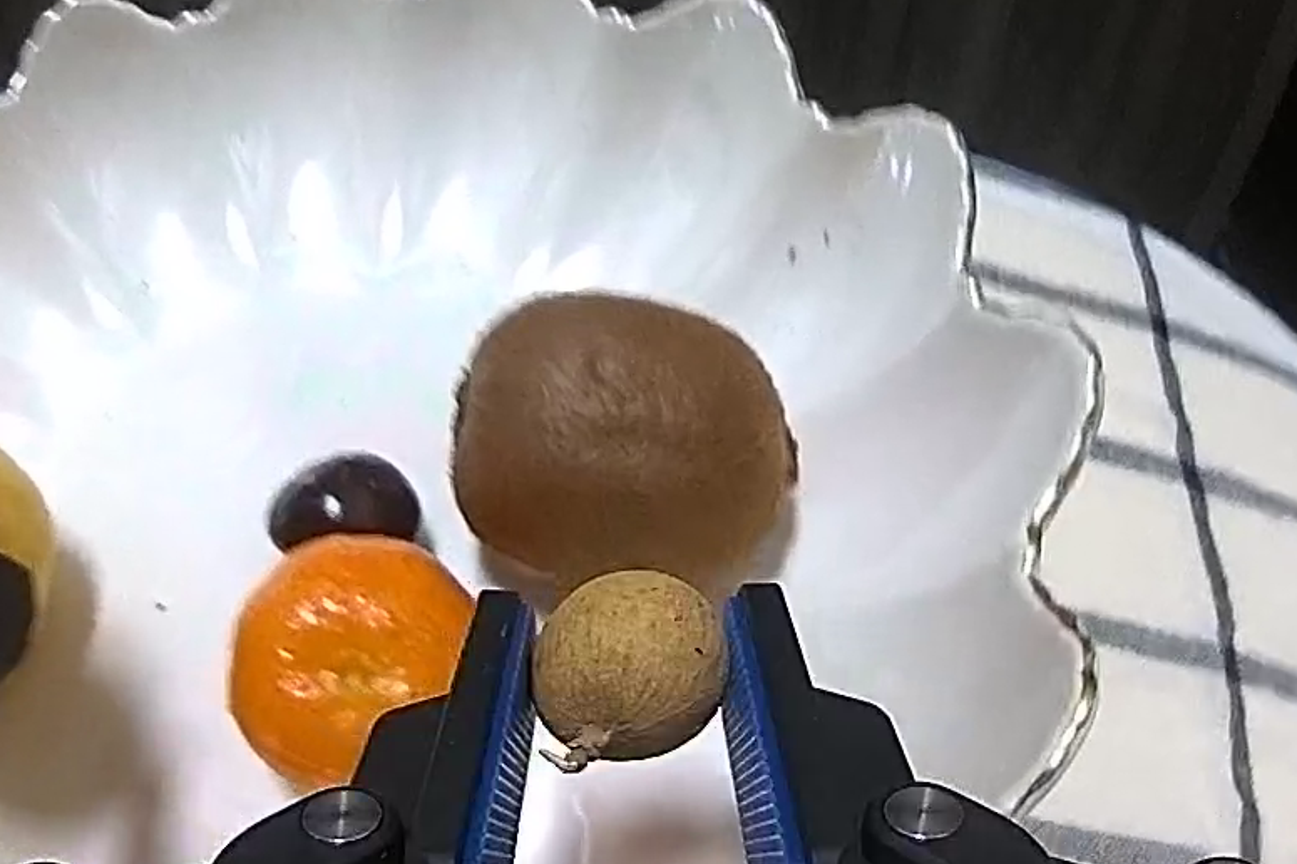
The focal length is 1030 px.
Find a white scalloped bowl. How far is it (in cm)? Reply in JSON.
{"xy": [223, 248], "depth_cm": 26.1}
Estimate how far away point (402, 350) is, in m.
0.250
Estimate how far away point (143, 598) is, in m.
0.198
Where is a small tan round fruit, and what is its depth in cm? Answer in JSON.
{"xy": [631, 663], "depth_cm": 10.6}
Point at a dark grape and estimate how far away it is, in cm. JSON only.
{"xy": [353, 491], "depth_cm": 19.2}
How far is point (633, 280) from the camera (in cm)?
25.4
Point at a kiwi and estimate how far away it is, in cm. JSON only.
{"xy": [613, 431], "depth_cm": 17.4}
